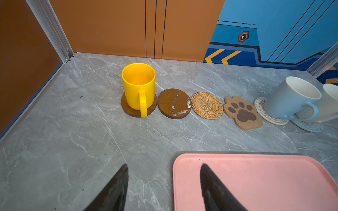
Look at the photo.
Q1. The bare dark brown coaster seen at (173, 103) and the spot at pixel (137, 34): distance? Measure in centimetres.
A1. roughly 31.9 cm

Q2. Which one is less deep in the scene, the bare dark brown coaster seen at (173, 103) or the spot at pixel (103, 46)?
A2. The bare dark brown coaster seen at (173, 103) is closest.

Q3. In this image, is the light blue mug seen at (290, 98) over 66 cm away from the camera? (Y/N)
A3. N.

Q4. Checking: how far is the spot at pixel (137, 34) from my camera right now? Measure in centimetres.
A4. 48.3 cm or so.

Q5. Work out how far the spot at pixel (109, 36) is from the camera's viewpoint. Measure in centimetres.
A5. That's 48.4 cm.

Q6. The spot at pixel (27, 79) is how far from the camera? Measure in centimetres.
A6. Depth: 37.9 cm.

